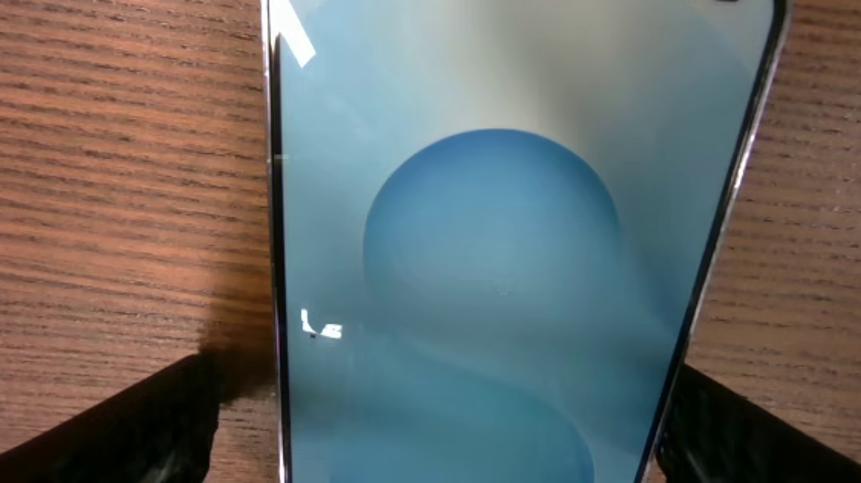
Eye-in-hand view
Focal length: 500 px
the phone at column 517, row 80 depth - 69 millimeters
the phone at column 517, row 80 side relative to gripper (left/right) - right
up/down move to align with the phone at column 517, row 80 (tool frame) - up by 58 millimeters
